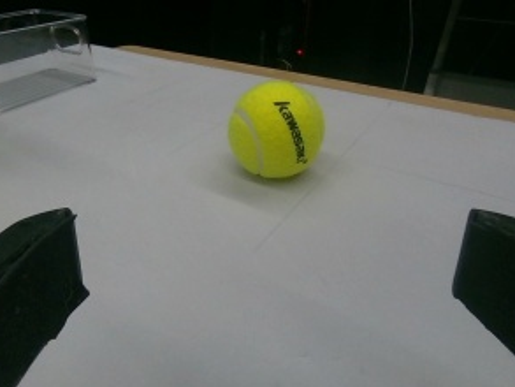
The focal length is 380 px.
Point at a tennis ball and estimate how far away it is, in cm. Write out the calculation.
Position in the image: (275, 125)
Endpoints: (276, 80), (276, 176)
Apparent span = 176 - 80 = 96 px
Real span ~ 6.3 cm
Distance from the camera = focal length * real span / apparent span = 380 * 6.3 / 96 = 24.9 cm
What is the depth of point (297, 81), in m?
0.488
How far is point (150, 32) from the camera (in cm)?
129.5
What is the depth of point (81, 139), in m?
0.337
